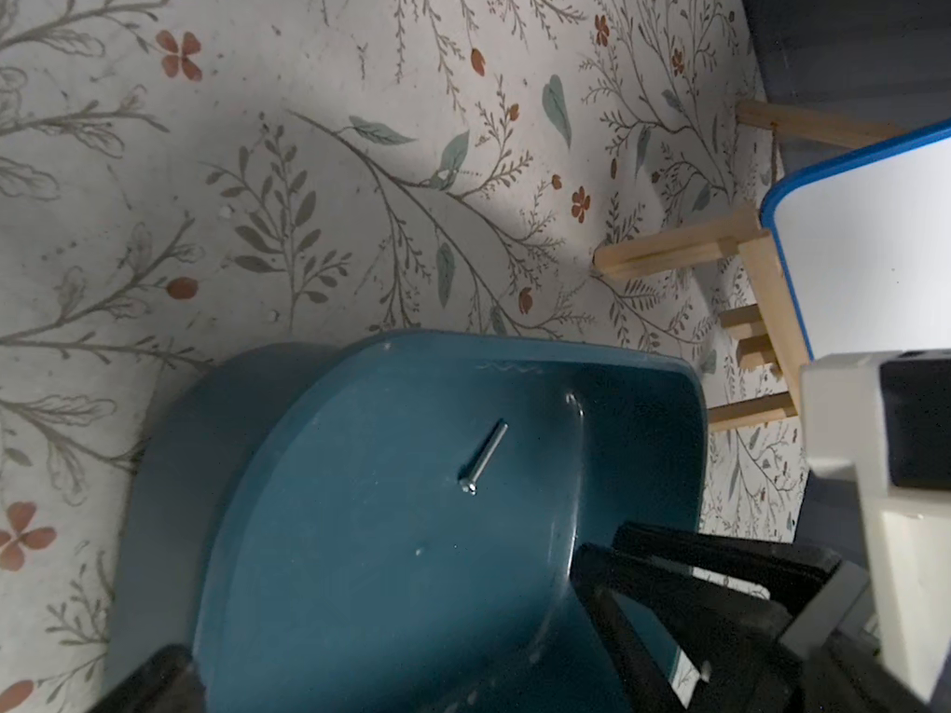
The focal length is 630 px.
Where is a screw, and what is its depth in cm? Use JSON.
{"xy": [477, 466], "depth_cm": 26.4}
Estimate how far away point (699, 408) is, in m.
0.290
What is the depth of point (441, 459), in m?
0.250
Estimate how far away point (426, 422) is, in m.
0.241
